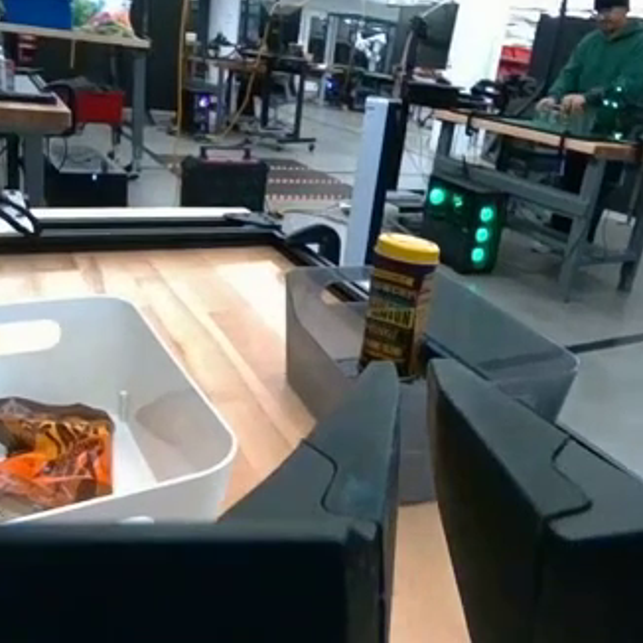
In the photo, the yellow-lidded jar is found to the right of the gripper.
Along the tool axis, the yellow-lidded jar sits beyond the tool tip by 38.0 centimetres.
